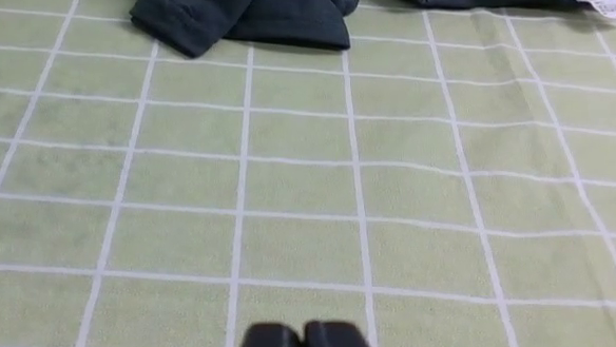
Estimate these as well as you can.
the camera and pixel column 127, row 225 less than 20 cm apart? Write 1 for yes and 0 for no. 0
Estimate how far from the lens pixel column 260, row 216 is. Roughly 38.0 cm from the viewpoint.
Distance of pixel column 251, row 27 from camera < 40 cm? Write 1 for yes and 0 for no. 0
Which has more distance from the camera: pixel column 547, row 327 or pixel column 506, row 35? Pixel column 506, row 35 is further away.
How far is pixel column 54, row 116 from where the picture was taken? Somewhere near 42.3 cm.
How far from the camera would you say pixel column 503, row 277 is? 36.2 cm or so.
